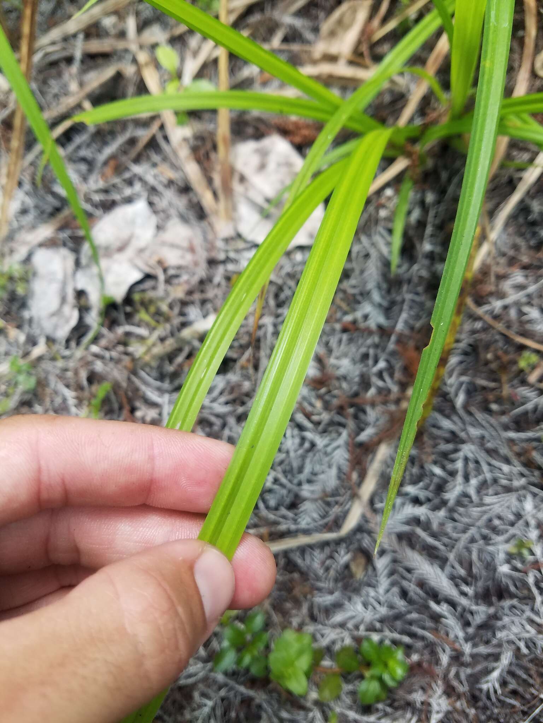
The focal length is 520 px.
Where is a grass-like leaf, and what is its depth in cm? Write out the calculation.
Position in the image: (292, 351)
Opposite edges: (220, 547), (376, 131)
Size in the image = sqrt((376 - 220)**2 + (547 - 131)**2) = 444 px
True size ~ 11.0 cm
Distance = focal length * true size / size in the image = 520 * 11.0 / 444 = 12.9 cm
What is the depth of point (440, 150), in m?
0.19
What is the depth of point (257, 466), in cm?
12.5
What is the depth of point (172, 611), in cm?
12.0
